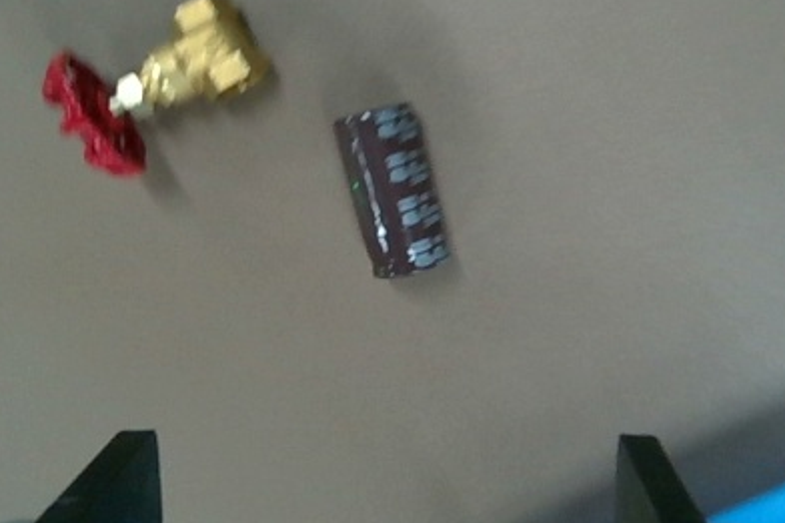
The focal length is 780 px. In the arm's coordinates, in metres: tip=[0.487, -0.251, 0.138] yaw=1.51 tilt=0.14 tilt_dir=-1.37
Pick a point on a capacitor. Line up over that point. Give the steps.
Capacitor: at (397, 191)
Where the gripper would land: (461, 293)
Gap right in the image ≈ -0.019 m
Gap up in the image ≈ 0.045 m
Image right, in the arm's axes = (cos(yaw), sin(yaw)) = (cos(1.51), sin(1.51)) = (0.061, 0.998)
Image up, in the arm's axes = (-sin(yaw), cos(yaw)) = (-0.998, 0.061)
Move = gap right * image right + gap up * image up = -0.019 * (0.061, 0.998) + 0.045 * (-0.998, 0.061) = (-0.046, -0.016) m
Goal = tip + move = (0.487, -0.251) + (-0.046, -0.016) = (0.441, -0.267) m
Length of the move = sqrt((-0.046)^2 + (-0.016)^2) = 0.049 m
Lined up already (within 0.02 m)? 0.049 >= 0.02, so no
